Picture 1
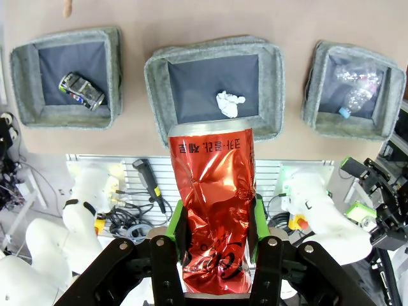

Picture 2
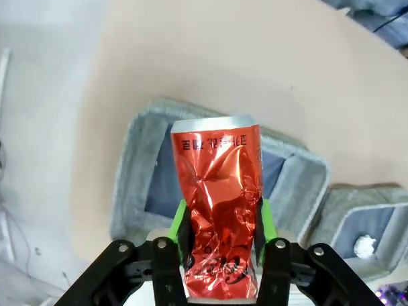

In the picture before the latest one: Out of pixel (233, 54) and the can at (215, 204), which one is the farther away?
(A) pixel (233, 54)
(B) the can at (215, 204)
A
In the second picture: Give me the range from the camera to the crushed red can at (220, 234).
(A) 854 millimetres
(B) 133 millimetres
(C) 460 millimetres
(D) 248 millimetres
B
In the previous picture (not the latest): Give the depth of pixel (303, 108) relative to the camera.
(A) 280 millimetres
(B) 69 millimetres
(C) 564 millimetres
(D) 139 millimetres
C
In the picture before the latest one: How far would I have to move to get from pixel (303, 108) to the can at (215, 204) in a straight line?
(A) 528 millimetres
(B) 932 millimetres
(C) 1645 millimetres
A
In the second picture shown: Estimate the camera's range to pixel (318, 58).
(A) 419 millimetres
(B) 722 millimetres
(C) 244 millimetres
A
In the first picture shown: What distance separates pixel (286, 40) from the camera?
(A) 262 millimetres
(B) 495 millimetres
B
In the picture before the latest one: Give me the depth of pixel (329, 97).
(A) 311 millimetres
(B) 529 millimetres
B
